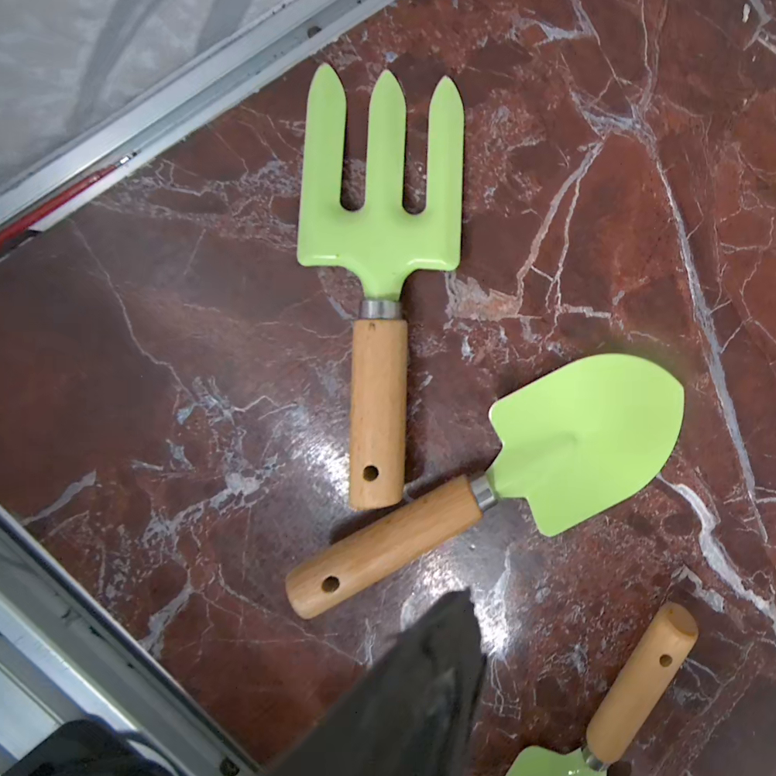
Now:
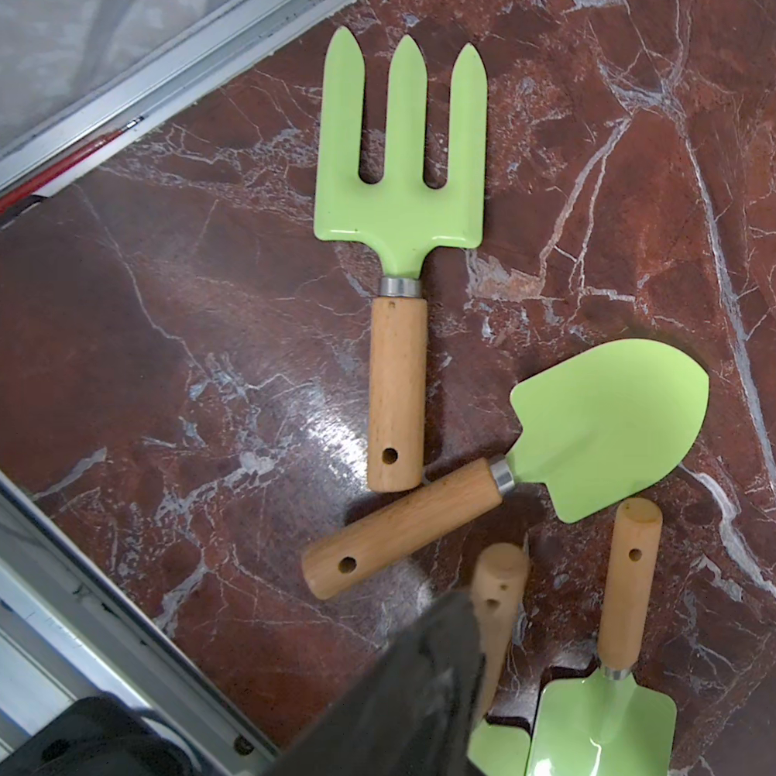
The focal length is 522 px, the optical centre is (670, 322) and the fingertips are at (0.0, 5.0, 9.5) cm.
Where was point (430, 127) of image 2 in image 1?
[409, 156]
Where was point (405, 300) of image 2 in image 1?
[385, 322]
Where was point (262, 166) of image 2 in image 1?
[248, 196]
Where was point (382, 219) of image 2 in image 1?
[363, 244]
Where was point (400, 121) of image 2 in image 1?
[379, 151]
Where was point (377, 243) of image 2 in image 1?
[358, 268]
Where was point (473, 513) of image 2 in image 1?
[454, 529]
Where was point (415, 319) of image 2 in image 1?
[395, 340]
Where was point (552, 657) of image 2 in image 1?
[535, 671]
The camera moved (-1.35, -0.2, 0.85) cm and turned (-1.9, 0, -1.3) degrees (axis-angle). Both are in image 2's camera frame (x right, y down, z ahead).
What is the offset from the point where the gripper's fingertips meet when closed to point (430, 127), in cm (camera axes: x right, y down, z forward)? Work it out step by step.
Match in image 1: (409, 156)
Lens distortion: small
Corrected for the turn = (409, 156) rotated by (1.9, 0, 1.3) degrees = (410, 131)
Shift in x = 410 - 430 = -20 px
Pixels from centre = 410 - 670 = -260 px
Depth = (focal length · move right - pixels from centre · move ahead) / shift = (522 · (-1.35) - (-260) · 0.85) / (-20) = (-704.7 - (-221)) / (-20) = -483.7 / (-20) = 24.2 cm
Right of the camera ≈ -11.1 cm
Down from the camera ≈ -8.5 cm
Offset = (right, down, depth) - fingertips = (-11.1, -8.5, 24.2) - (0.0, 5.0, 9.5) = (-11.1, -13.5, 14.7) cm
Between the fingers? no
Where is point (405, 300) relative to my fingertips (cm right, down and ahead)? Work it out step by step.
Match in image 1: (385, 322)
Lens distortion: small
Corrected for the turn = (385, 322) rotated by (1.9, 0, 1.3) degrees = (385, 298)
Shift in x = 385 - 405 = -20 px
Pixels from centre = 385 - 670 = -285 px
Depth = (focal length · move right - pixels from centre · move ahead) / shift = (522 · (-1.35) - (-285) · 0.85) / (-20) = (-704.7 - (-242.25)) / (-20) = -462.45 / (-20) = 23.1 cm
Right of the camera = (x - centre x) · depth / focal length = (405 - 670) · 23.1 / 522 = -11.7 cm
Down from the camera = (y - centre y) · depth / focal length = (300 - 322) · 23.1 / 522 = -1.0 cm
Offset = (right, down, depth) - fingertips = (-11.7, -1.0, 23.1) - (0.0, 5.0, 9.5) = (-11.7, -6.0, 13.6) cm
Between the fingers? no
